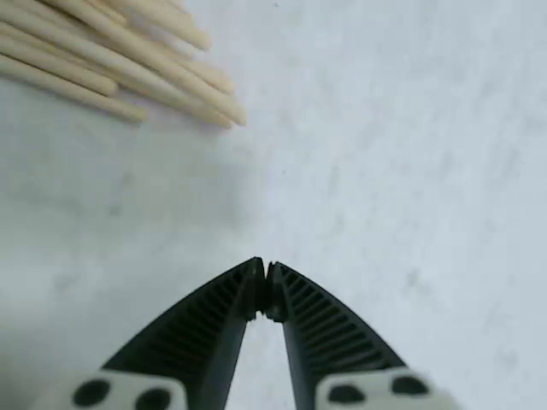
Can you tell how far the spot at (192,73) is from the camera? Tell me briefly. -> Roughly 5.8 inches from the viewpoint.
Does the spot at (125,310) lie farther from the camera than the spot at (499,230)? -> no
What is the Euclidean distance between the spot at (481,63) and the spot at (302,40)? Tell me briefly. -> ~3.2 inches
